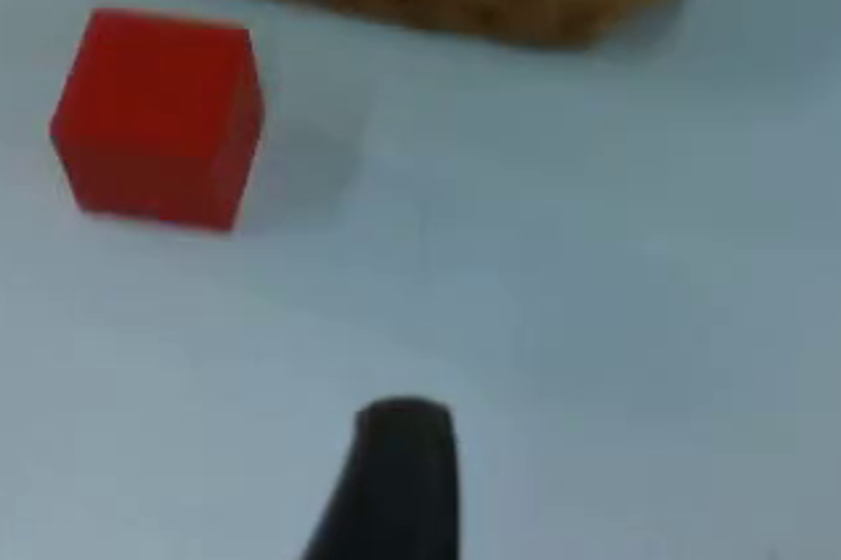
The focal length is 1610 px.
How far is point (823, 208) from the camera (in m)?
0.50
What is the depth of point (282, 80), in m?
0.54
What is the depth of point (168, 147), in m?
0.46
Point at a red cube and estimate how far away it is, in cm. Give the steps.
Location: (163, 107)
Endpoints: (143, 216), (171, 19)
Size in pixels = √((171 − 143)² + (216 − 19)²) = 199 px
Physical size ≈ 6.1 cm
Distance from the camera = focal length × physical size ÷ size in pixels = 1610 × 6.1 ÷ 199 = 49.4 cm
